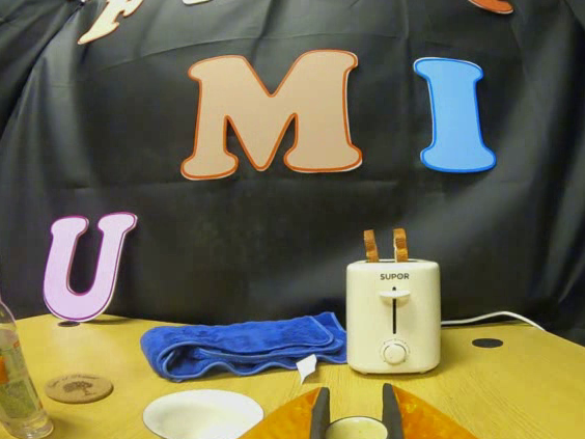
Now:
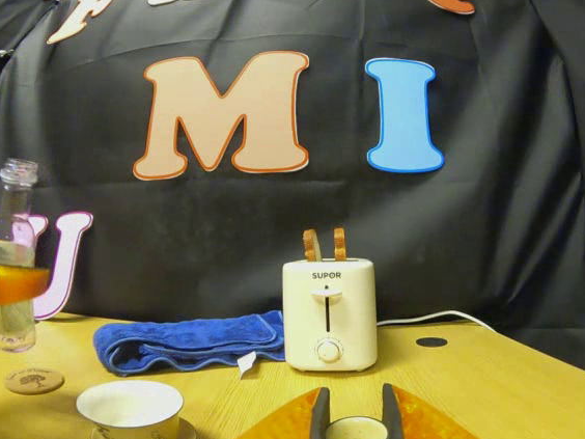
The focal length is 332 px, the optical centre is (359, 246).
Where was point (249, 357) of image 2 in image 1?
[309, 360]
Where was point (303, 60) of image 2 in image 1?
[352, 59]
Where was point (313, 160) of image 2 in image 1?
[367, 159]
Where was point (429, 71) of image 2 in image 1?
[477, 70]
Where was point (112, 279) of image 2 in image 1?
[157, 281]
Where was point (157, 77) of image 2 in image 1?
[202, 75]
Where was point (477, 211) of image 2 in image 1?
[529, 211]
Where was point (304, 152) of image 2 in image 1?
[357, 151]
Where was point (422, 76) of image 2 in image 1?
[470, 75]
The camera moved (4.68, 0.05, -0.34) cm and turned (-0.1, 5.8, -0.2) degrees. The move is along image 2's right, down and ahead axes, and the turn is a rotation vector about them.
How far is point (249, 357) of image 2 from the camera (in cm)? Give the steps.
In image 1: (309, 360)
Lens distortion: too large to triangulate
Depth ≈ 48.0 cm
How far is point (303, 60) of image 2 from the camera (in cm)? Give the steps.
In image 1: (352, 59)
Lens distortion: too large to triangulate
Depth ≈ 64.0 cm
